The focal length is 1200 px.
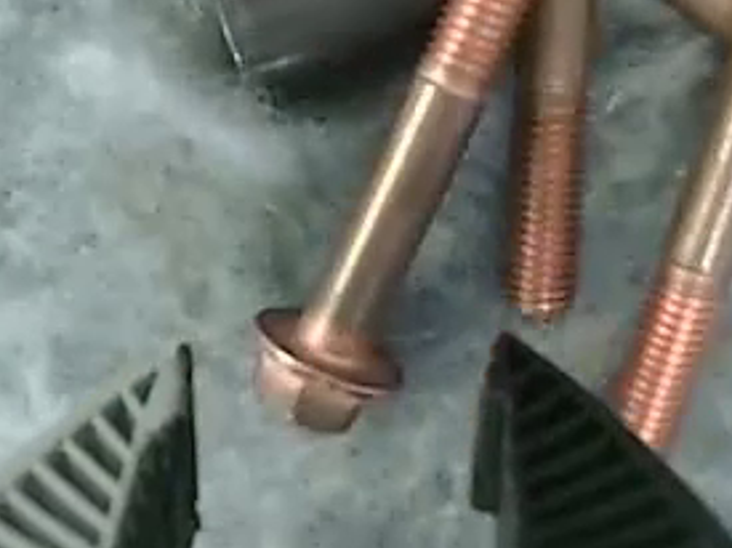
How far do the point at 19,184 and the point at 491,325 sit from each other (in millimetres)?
66

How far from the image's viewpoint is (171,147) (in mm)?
160

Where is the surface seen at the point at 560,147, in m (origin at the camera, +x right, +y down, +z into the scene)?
(0.024, -0.016, 0.152)

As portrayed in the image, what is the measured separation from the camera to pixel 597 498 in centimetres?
10.7

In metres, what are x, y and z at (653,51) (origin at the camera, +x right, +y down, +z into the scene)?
(0.038, -0.029, 0.158)

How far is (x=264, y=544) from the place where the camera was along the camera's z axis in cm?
16.1

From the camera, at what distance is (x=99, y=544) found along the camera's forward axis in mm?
100

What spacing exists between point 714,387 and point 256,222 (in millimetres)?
64

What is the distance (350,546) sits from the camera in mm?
160

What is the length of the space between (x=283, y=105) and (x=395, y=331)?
0.109 ft

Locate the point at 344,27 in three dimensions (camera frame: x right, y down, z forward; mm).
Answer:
(-3, -30, 147)

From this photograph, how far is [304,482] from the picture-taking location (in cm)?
16.0

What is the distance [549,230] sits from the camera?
6.02 inches

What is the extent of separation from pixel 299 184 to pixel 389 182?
0.062 feet

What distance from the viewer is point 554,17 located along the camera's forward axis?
0.15 meters

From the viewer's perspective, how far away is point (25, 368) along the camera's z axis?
0.16 metres

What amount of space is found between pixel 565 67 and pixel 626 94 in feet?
0.04

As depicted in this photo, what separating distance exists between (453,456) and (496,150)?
0.134ft
